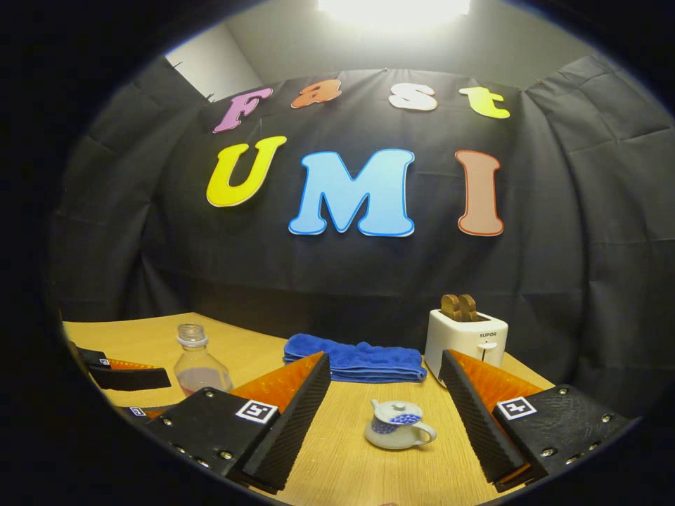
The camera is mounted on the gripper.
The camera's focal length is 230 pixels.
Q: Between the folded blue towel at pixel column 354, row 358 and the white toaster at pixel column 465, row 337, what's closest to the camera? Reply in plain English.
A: In this photo, of the folded blue towel at pixel column 354, row 358 and the white toaster at pixel column 465, row 337, the one closer to the camera is the white toaster.
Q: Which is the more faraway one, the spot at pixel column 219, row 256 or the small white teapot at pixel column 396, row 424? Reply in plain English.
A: Of the spot at pixel column 219, row 256 and the small white teapot at pixel column 396, row 424, the one farther from the camera is the spot at pixel column 219, row 256.
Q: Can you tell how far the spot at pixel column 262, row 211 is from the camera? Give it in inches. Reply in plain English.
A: Looking through the camera, the spot at pixel column 262, row 211 is about 26in away.
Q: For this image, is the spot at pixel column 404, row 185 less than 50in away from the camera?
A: Yes
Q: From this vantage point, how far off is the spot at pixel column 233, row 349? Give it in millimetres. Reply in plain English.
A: The spot at pixel column 233, row 349 has a depth from the camera of 504mm.
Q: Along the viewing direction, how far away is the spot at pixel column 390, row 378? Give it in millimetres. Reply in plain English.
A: The distance from the camera to the spot at pixel column 390, row 378 is 390mm.
